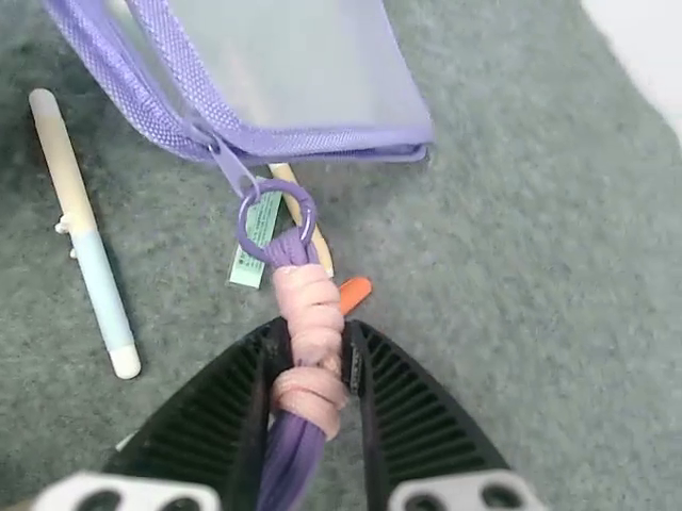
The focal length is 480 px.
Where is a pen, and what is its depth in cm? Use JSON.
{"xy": [86, 235], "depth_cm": 22.4}
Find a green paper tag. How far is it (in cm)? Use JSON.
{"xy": [248, 270], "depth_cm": 24.6}
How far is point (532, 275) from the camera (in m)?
0.345
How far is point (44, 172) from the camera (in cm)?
23.0
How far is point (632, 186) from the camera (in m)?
0.409
